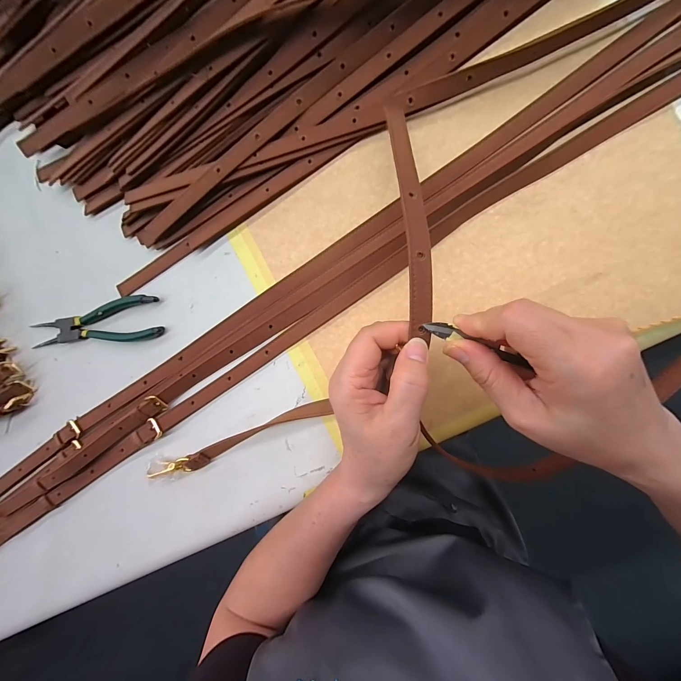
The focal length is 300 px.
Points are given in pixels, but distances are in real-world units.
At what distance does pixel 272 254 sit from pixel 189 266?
0.302 feet

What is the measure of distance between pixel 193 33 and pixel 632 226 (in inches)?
16.59

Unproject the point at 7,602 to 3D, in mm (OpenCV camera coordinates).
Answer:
(-398, 314, 355)

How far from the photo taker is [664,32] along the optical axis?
23.1 centimetres

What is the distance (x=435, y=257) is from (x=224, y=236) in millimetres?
213

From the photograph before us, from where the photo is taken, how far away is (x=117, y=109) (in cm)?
29.7

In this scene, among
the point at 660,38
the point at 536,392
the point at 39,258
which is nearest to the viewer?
the point at 536,392

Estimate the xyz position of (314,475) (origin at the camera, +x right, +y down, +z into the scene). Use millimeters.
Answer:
(-26, 131, 287)

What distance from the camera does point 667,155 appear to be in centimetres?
23.8

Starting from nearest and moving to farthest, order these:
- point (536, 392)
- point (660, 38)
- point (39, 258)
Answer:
point (536, 392) → point (660, 38) → point (39, 258)

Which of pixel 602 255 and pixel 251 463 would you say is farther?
pixel 251 463

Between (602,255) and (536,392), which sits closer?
(536,392)

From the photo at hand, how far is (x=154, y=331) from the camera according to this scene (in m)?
0.31

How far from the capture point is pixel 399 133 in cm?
23.5

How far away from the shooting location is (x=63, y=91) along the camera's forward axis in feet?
1.04

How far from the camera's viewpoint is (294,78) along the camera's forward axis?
27.7cm

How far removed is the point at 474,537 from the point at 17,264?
650 millimetres

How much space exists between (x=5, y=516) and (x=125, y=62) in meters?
0.51

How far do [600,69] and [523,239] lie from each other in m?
0.14

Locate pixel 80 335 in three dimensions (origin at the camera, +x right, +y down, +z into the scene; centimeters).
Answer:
(-28.8, -0.5, 32.9)

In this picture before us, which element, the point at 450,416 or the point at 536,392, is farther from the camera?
the point at 450,416

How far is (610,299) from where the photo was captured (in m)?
0.24

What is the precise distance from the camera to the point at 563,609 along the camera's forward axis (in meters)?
0.21
